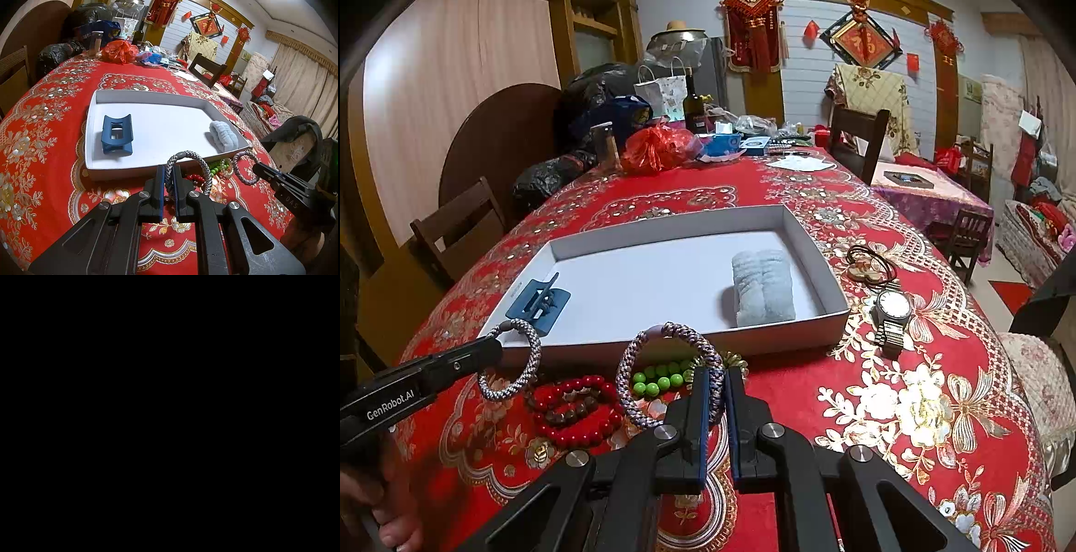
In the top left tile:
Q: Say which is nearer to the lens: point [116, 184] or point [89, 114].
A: point [116, 184]
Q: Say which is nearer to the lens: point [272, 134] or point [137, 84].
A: point [137, 84]
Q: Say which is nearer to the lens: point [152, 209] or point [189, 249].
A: point [152, 209]
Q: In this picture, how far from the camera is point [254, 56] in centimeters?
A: 242.9
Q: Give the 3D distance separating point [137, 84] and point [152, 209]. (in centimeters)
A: 43.1
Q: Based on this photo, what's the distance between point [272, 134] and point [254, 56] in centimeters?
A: 305.5
